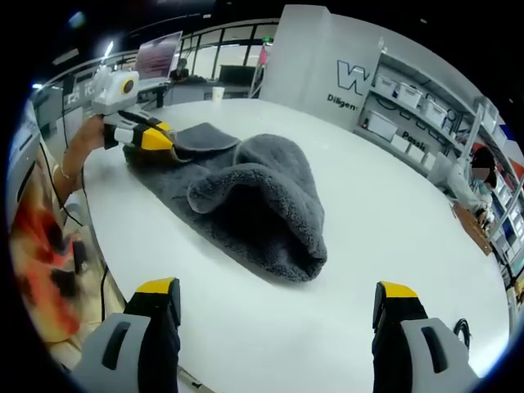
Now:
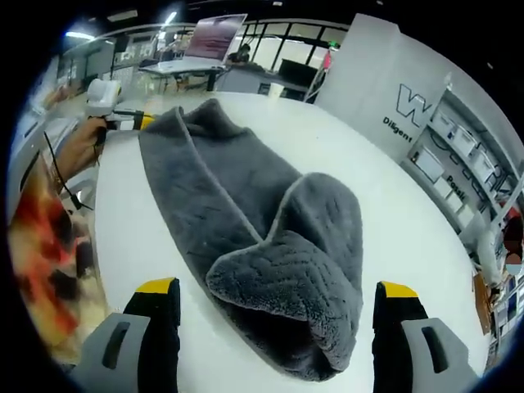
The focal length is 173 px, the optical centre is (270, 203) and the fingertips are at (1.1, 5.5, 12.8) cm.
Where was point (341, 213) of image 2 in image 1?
[286, 154]
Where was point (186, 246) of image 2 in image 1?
[169, 195]
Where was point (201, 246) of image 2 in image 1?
[182, 191]
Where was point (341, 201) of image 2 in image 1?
[283, 148]
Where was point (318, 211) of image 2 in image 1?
[266, 156]
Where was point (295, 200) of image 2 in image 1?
[245, 150]
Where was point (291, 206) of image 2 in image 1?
[242, 154]
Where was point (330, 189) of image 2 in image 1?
[272, 141]
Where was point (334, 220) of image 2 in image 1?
[281, 161]
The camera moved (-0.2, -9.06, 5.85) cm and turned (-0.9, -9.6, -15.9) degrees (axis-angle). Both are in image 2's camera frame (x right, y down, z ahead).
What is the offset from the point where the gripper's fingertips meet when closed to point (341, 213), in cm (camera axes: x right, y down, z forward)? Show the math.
Match in image 1: (286, 154)
Lens distortion: small
Without the rotation = (286, 154) rotated by (0.9, 9.6, 15.9) degrees = (330, 160)
Parallax in y = 160 - 213 = -53 px
Pixels from centre = 160 - 203 = -43 px
Depth = (focal length * move down - pixels from centre * move ahead) / parallax = (173 * (-9.06) - (-43) * 5.85) / (-53) = (-1567.38 - (-251.55)) / (-53) = -1315.83 / (-53) = 24.8 cm
Right of the camera ≈ 10.8 cm
Down from the camera ≈ 1.6 cm
From the fingertips = (right, down, depth) - fingertips = (10.8, 1.6, 24.8) - (1.1, 5.5, 12.8) = (9.7, -3.9, 12.0) cm
Would closing now pinch that exact spot? no
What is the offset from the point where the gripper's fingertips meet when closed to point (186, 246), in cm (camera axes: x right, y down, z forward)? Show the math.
Match in image 1: (169, 195)
Lens distortion: too large to triangulate
Depth by eye ≈ 16.4 cm
Right of the camera ≈ -9.0 cm
Down from the camera ≈ 4.7 cm
From the fingertips = (right, down, depth) - fingertips = (-9.0, 4.7, 16.4) - (1.1, 5.5, 12.8) = (-10.1, -0.8, 3.6) cm
Would closing now pinch that exact spot? no
